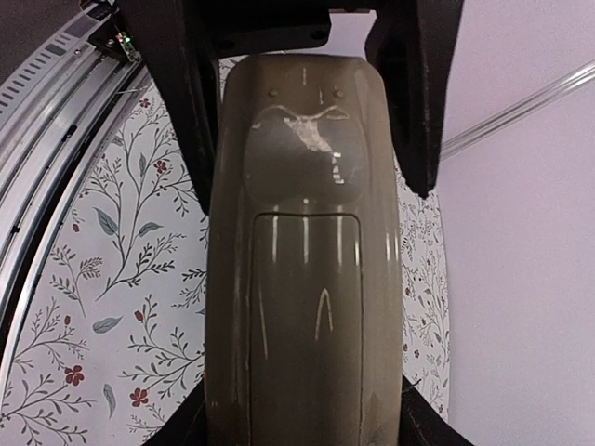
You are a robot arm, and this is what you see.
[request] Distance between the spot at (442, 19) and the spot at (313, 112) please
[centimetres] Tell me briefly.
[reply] The distance from the spot at (442, 19) to the spot at (313, 112) is 4.8 centimetres.
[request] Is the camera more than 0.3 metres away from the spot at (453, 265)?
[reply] yes
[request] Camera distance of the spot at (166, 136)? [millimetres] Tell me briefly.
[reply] The depth of the spot at (166, 136) is 352 millimetres.
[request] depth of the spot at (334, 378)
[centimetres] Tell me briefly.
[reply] The spot at (334, 378) sits 6.1 centimetres from the camera.
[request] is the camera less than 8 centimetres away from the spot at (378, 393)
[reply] yes
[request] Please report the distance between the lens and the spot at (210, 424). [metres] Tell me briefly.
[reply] From the lens, the spot at (210, 424) is about 0.062 metres away.
